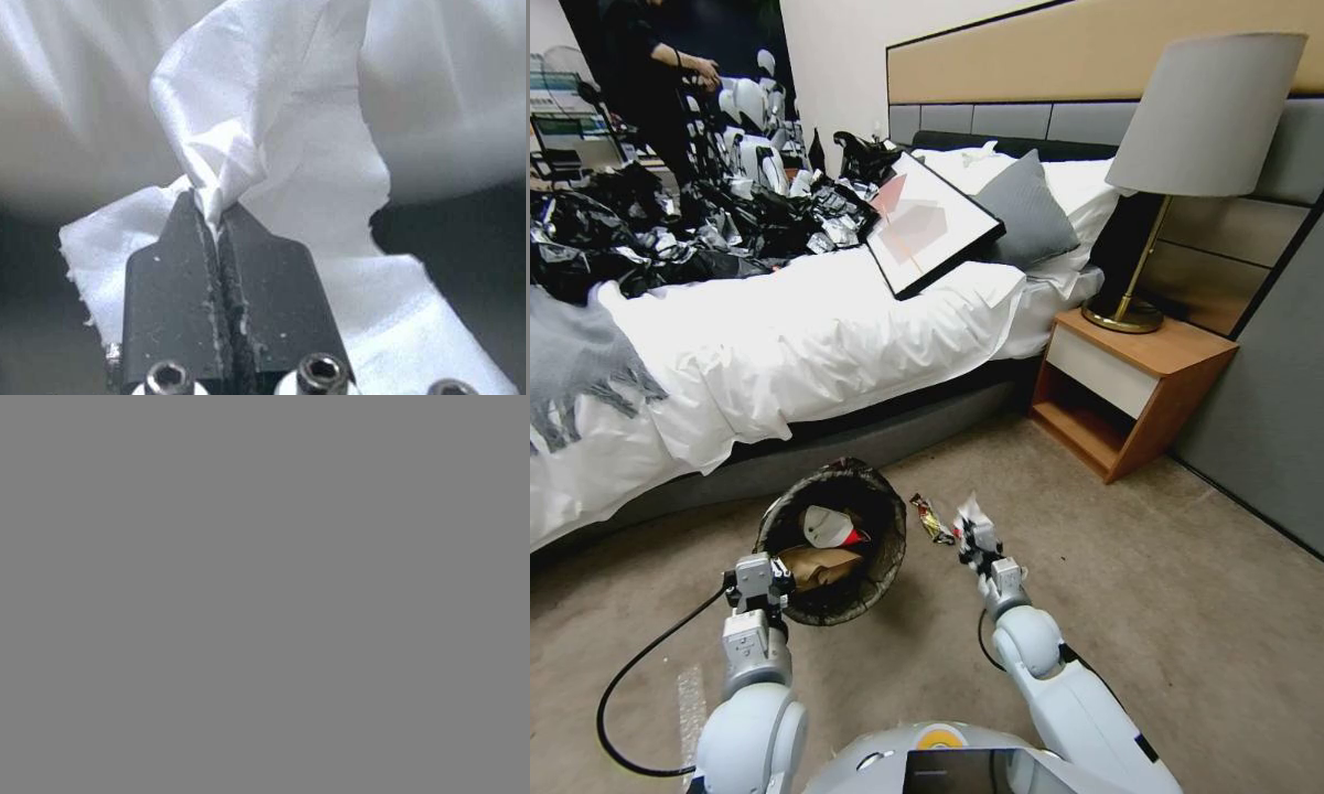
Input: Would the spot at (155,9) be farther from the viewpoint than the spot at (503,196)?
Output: no
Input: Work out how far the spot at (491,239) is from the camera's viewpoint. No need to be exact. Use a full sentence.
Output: Seen from the camera, the spot at (491,239) lies at a depth of 70 cm.
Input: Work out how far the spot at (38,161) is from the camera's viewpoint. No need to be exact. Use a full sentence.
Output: Relative to the camera, the spot at (38,161) sits at a depth of 50 cm.
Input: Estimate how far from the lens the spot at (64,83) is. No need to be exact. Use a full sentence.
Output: The z-distance from the camera to the spot at (64,83) is 47 cm.
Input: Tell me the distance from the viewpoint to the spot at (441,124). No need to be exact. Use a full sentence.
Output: From the lens, the spot at (441,124) is about 56 cm away.
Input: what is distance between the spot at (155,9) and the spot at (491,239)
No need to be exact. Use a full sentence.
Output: The 3D distance between the spot at (155,9) and the spot at (491,239) comes to 42 cm.
